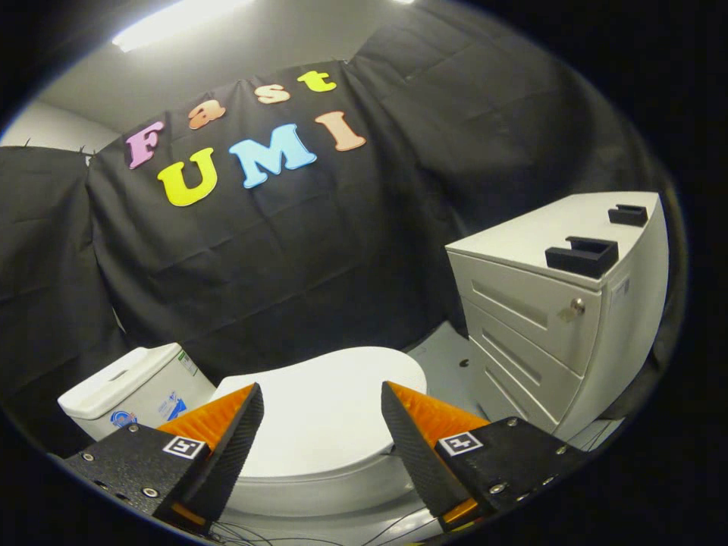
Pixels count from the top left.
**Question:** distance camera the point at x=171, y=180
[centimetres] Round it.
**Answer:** That's 81 cm.

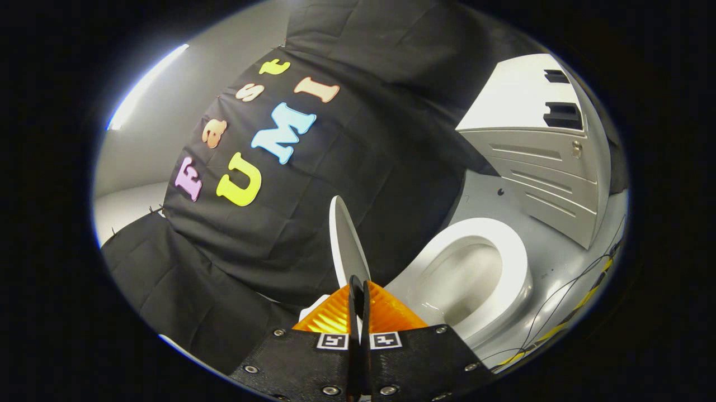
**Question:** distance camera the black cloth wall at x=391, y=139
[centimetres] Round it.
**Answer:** That's 101 cm.

